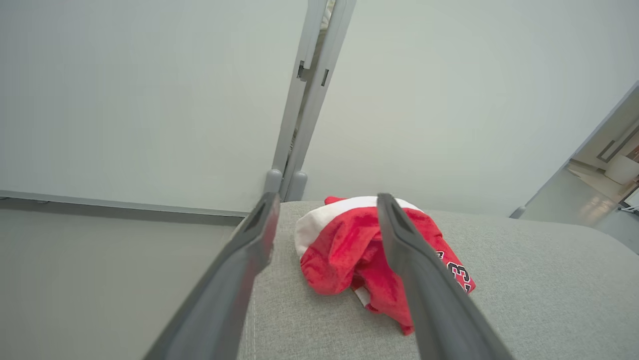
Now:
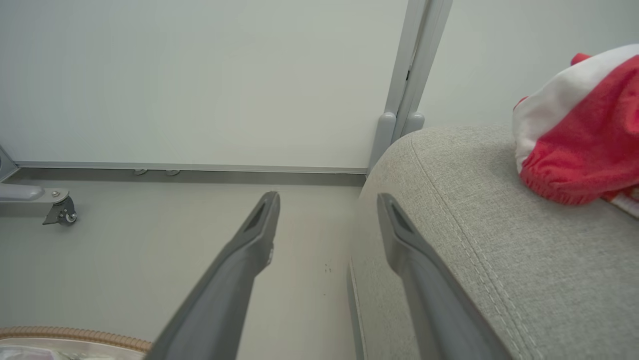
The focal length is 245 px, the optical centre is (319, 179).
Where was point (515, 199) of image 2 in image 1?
[294, 286]
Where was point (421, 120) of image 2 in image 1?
[304, 178]
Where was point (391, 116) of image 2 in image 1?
[278, 172]
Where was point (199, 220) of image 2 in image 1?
[63, 259]
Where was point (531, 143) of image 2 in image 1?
[304, 248]
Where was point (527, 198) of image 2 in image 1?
[301, 286]
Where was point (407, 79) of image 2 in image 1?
[293, 142]
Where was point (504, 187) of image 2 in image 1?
[292, 275]
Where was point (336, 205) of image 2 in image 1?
[222, 247]
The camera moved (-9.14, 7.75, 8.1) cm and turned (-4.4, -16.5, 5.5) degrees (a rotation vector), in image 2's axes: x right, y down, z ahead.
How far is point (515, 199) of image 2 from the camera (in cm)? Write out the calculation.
Match in image 1: (294, 286)
Lens distortion: small
Without the rotation = (294, 286) rotated by (4.4, 16.5, -5.5) degrees = (374, 264)
Parallax in x = 374 - 515 = -141 px
Pixels from centre = 374 - 319 = 55 px
Depth = (focal length * move right - pixels from centre * move ahead) / parallax = (245 * (-9.14) - 55 * 8.1) / (-141) = (-2239.3 - 445.5) / (-141) = -2684.8 / (-141) = 19.0 cm
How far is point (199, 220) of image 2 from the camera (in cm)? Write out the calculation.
Match in image 1: (63, 259)
Lens distortion: too large to triangulate
Depth: about 58.0 cm
